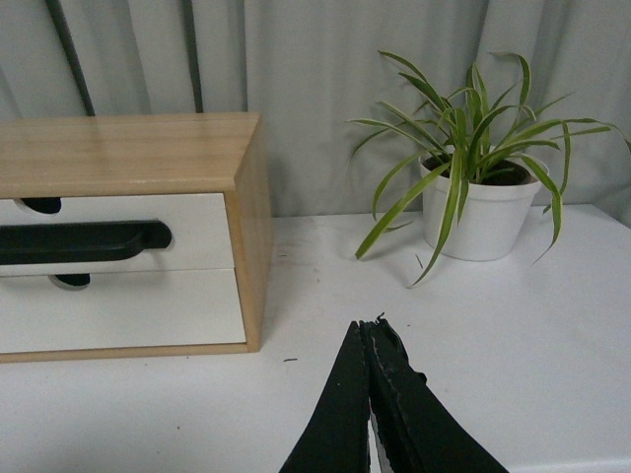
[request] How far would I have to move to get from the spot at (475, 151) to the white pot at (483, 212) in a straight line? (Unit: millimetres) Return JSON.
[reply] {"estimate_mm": 90}
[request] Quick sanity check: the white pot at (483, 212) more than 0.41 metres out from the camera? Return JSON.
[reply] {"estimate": true}
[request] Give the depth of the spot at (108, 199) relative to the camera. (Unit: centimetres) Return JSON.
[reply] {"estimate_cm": 33.3}
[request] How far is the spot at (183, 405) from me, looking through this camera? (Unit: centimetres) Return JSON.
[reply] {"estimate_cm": 38.5}
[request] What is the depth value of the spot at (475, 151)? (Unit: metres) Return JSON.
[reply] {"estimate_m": 0.550}
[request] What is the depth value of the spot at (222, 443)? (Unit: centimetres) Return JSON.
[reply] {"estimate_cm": 35.2}
